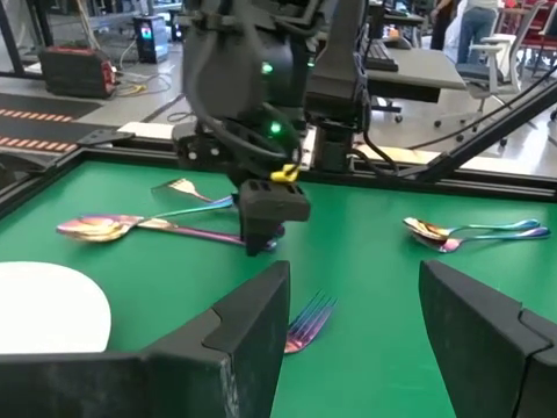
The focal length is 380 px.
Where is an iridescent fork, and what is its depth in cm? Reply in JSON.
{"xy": [308, 323], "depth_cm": 33.0}
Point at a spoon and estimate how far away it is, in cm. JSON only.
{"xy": [540, 232], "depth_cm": 48.2}
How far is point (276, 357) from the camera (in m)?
0.08
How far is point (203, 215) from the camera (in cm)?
46.3
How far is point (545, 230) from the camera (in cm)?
48.5
